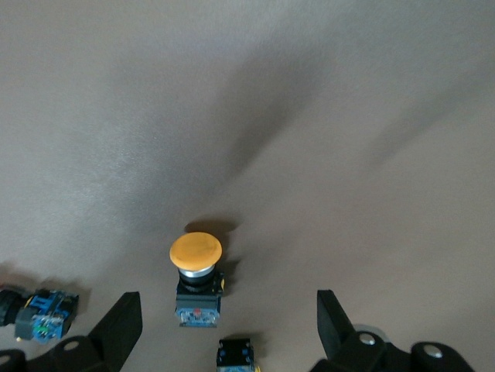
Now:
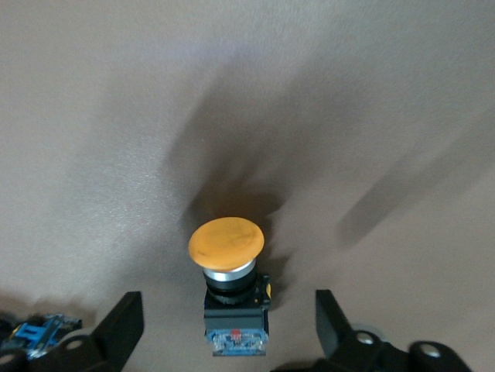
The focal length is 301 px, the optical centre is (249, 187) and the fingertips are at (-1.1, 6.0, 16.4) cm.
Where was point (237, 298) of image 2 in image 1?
[200, 288]
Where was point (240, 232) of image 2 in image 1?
[206, 245]
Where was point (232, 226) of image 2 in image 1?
[200, 240]
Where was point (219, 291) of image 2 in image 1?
[188, 283]
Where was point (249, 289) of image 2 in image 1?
[209, 282]
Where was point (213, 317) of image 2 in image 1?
[182, 299]
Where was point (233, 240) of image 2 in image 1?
[200, 251]
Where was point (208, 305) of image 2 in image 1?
[179, 292]
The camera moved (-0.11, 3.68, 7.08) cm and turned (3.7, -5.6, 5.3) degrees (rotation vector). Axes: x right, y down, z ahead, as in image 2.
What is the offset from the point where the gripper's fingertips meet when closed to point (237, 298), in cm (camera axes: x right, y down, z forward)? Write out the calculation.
Same point in image 1: (200, 288)
Lens distortion: small
With the camera's turn undone = (200, 288) rotated by (-3.7, 5.6, -5.3) degrees = (240, 312)
Disparity in y = 312 - 298 = 14 px
Pixels from centre = 312 - 187 = 125 px
Depth = (focal length * move down - pixels from centre * move ahead) / disparity = (301 * 3.68 - 125 * 7.08) / 14 = (1107.68 - 885) / 14 = 222.68 / 14 = 15.9 cm
Right of the camera = (x - centre x) * depth / focal length = (237 - 249) * 15.9 / 301 = -0.6 cm
Down from the camera = (y - centre y) * depth / focal length = (298 - 187) * 15.9 / 301 = 5.9 cm
From the fingertips = (right, down, depth) - fingertips = (-0.6, 5.9, 15.9) - (-1.1, 6.0, 16.4) = (0.5, -0.1, -0.5) cm
Between the fingers? yes
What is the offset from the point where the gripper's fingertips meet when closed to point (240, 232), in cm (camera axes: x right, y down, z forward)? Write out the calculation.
Same point in image 1: (206, 245)
Lens distortion: small
With the camera's turn undone = (206, 245) rotated by (-3.7, 5.6, -5.3) degrees = (242, 267)
Disparity in y = 267 - 232 = 35 px
Pixels from centre = 267 - 187 = 80 px
Depth = (focal length * move down - pixels from centre * move ahead) / disparity = (301 * 3.68 - 80 * 7.08) / 35 = (1107.68 - 566.4) / 35 = 541.28 / 35 = 15.5 cm
Right of the camera = (x - centre x) * depth / focal length = (240 - 249) * 15.5 / 301 = -0.5 cm
Down from the camera = (y - centre y) * depth / focal length = (232 - 187) * 15.5 / 301 = 2.3 cm
From the fingertips = (right, down, depth) - fingertips = (-0.5, 2.3, 15.5) - (-1.1, 6.0, 16.4) = (0.6, -3.7, -0.9) cm
Between the fingers? no
